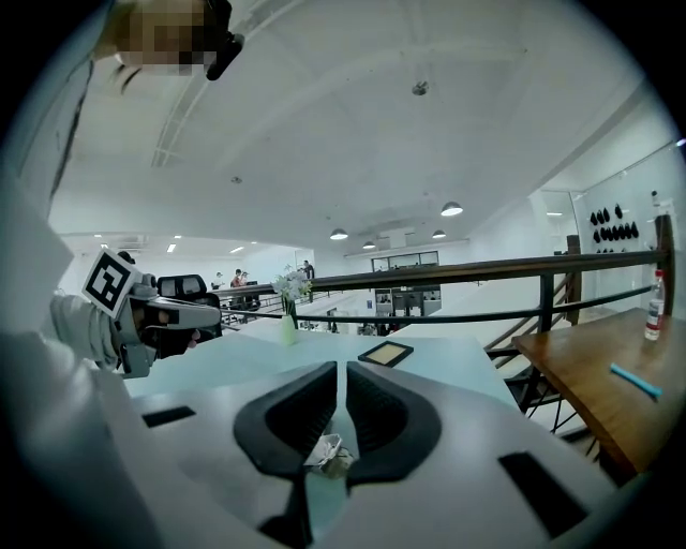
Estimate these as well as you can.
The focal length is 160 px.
Question: In the actual world, the railing @ 483,272 is how far from the spot at 326,201? Give it in m.
Answer: 4.4

Question: From the camera's point of view, is the railing @ 483,272 more than 0.35 m away? Return a boolean.
Answer: true

Question: How far away from the viewer does the spot at 326,201 sit? Give it in m.
Answer: 4.2

Question: i need the depth for the spot at 221,368
Give it in m.
Answer: 0.4

Question: From the spot at 283,159, how far is the spot at 296,335? Give it in m.
Answer: 3.3

